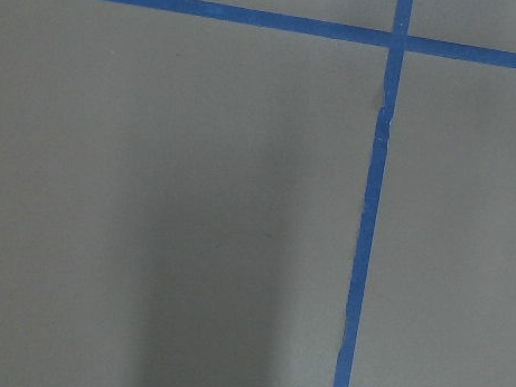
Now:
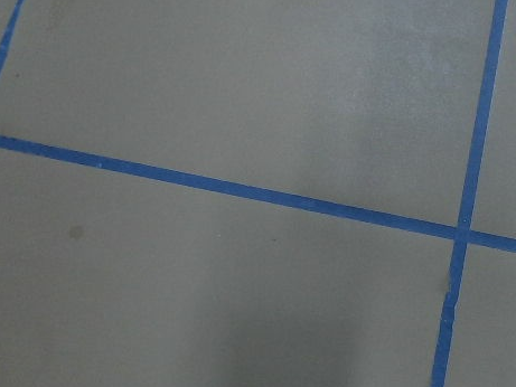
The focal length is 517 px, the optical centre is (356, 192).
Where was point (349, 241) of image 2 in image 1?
[266, 53]
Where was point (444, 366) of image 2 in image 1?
[378, 188]
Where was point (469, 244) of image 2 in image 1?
[406, 51]
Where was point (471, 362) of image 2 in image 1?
[408, 183]
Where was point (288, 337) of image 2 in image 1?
[201, 164]
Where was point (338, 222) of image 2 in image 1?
[252, 31]
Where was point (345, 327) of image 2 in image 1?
[266, 150]
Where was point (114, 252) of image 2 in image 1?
out of view
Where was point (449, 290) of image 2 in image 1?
[383, 105]
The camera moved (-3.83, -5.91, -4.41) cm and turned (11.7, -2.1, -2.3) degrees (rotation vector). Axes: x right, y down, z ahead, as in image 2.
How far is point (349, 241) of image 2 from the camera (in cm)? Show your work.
Match in image 1: (266, 53)
Lens distortion: small
With the camera's turn undone = (266, 53) rotated by (-11.7, 2.1, 2.3) degrees = (291, 159)
Parallax in y = 159 - 241 = -82 px
Pixels from centre = 159 - 192 = -33 px
Depth = (focal length * move down - pixels from centre * move ahead) / parallax = (517 * (-5.91) - (-33) * (-4.41)) / (-82) = (-3055.47 - 145.53) / (-82) = -3201 / (-82) = 39.0 cm
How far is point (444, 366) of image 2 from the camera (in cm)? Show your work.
Match in image 1: (378, 188)
Lens distortion: small
With the camera's turn undone = (378, 188) rotated by (-11.7, 2.1, 2.3) degrees = (396, 296)
Parallax in y = 296 - 366 = -70 px
Pixels from centre = 296 - 192 = 104 px
Depth = (focal length * move down - pixels from centre * move ahead) / parallax = (517 * (-5.91) - 104 * (-4.41)) / (-70) = (-3055.47 - (-458.64)) / (-70) = -2596.83 / (-70) = 37.1 cm
